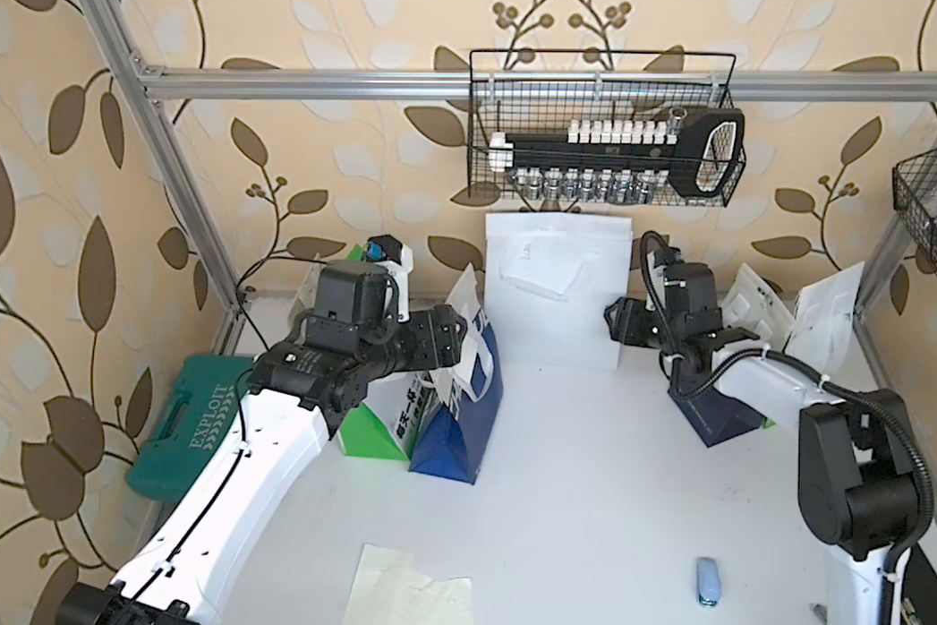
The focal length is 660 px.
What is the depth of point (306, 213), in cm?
113.0
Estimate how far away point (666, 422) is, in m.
1.054
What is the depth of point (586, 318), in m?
0.927
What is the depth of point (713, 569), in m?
0.878
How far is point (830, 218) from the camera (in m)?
1.126
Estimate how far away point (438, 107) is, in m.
0.979
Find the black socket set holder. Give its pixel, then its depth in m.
(695, 152), 0.851 m
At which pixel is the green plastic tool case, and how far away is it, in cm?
(197, 380), 105.0 cm
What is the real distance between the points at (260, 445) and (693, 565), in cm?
63.3
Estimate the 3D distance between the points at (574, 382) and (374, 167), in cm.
47.7
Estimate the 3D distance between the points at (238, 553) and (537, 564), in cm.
51.3
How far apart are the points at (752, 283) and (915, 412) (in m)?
0.468
